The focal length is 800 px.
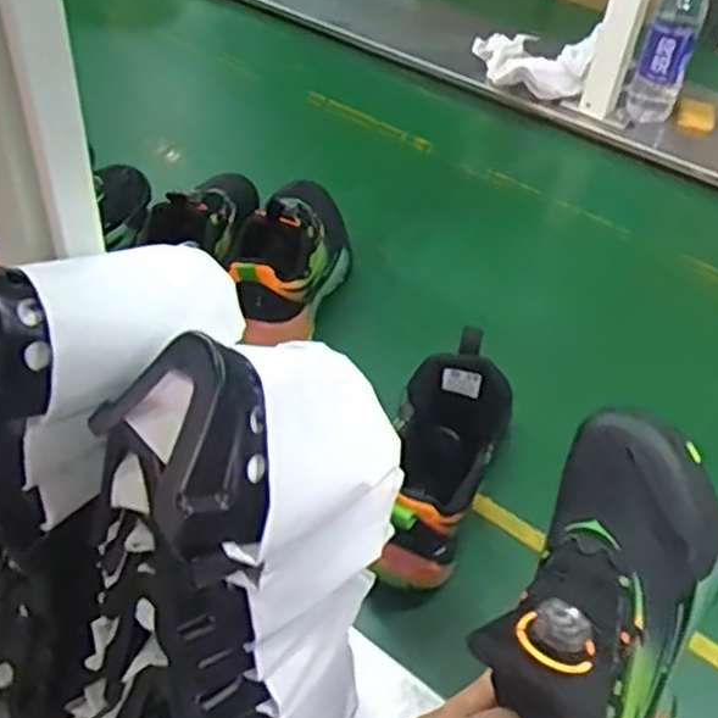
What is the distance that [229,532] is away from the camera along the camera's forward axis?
1.083ft

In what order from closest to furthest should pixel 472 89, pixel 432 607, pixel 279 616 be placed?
pixel 279 616 < pixel 432 607 < pixel 472 89

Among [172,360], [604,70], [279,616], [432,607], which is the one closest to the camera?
[172,360]

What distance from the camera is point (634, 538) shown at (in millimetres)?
457

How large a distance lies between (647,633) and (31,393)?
348 millimetres

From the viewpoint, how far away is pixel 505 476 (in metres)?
1.025

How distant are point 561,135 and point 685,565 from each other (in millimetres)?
850

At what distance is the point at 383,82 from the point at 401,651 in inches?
38.01

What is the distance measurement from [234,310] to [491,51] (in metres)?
0.848

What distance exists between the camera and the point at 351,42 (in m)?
1.239

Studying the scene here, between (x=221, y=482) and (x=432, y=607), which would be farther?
(x=432, y=607)

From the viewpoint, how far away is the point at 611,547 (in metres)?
0.460

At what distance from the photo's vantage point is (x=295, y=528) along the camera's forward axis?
353 millimetres

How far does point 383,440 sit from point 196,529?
11.1cm

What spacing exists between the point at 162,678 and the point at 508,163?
1002 millimetres

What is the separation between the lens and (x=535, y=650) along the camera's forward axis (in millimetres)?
413

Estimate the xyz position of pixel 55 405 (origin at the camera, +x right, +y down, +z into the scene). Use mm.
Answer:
(-131, 20, 344)

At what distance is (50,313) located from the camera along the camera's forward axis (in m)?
0.331

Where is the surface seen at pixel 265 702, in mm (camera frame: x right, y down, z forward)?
(-45, 166, 392)

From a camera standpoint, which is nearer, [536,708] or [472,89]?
[536,708]

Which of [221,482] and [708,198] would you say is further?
[708,198]

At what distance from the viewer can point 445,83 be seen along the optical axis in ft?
4.090

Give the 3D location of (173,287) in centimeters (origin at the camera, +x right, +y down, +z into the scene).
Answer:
(-9.2, -3.6, 39.3)
